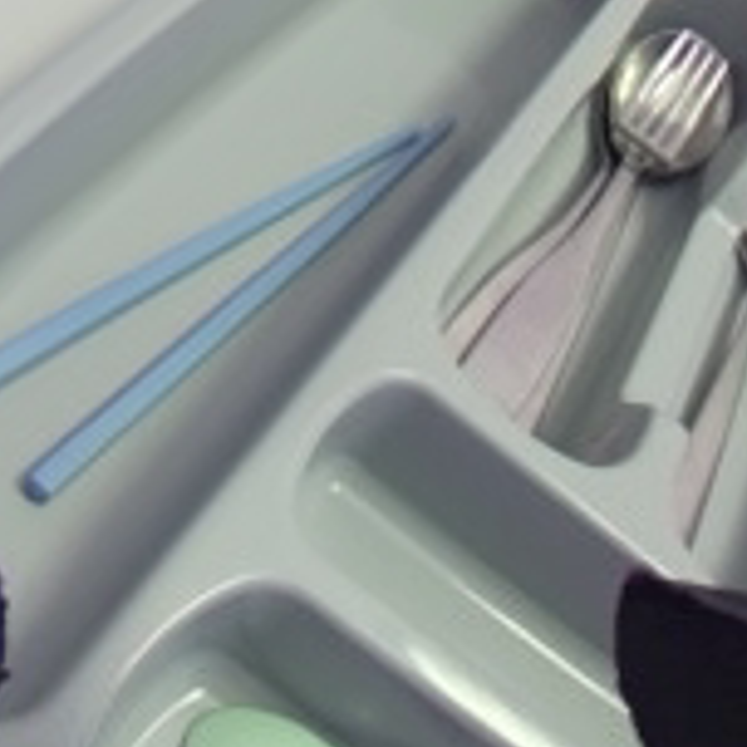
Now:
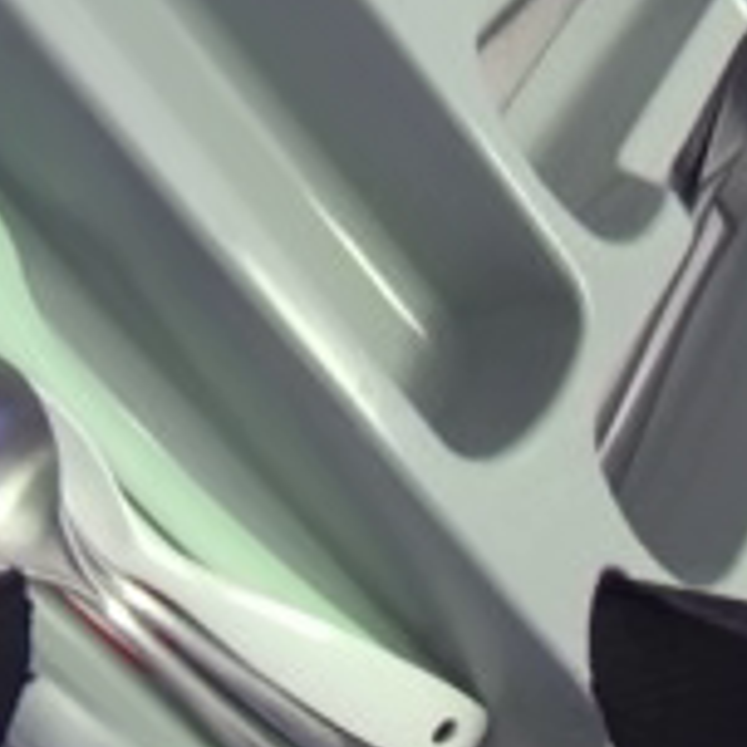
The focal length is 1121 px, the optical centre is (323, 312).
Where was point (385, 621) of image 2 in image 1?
out of view
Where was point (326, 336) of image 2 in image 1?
out of view
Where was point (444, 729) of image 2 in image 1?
out of view
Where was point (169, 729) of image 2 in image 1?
out of view
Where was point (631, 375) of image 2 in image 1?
out of view
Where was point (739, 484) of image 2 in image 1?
out of view
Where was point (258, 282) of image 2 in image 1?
out of view
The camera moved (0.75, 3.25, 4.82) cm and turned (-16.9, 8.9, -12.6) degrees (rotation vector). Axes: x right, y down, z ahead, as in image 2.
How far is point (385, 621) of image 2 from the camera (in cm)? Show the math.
Same point in image 1: out of view, so can't triangulate
Depth ≈ 20.0 cm
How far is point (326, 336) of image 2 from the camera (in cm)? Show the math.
Same point in image 1: out of view, so can't triangulate
Depth ≈ 16.7 cm
